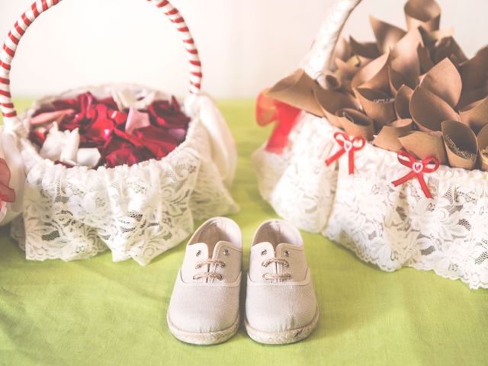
dist the beige canvas shoe @ <207, 286> to the rolled paper cone @ <297, 92> = 21.4cm
the red ribbon @ <277, 116> depth value = 84.1cm
the surface at <98, 294> z distance from camera = 70.0cm
the pair of baby shoes @ <264, 286> distance from the small red bow @ <416, 170> = 17.1cm
the beige canvas shoe @ <207, 286> camera range = 65.8cm
the surface at <149, 261> depth (from camera) = 73.9cm
the small red bow @ <416, 170> distance to camera = 68.2cm
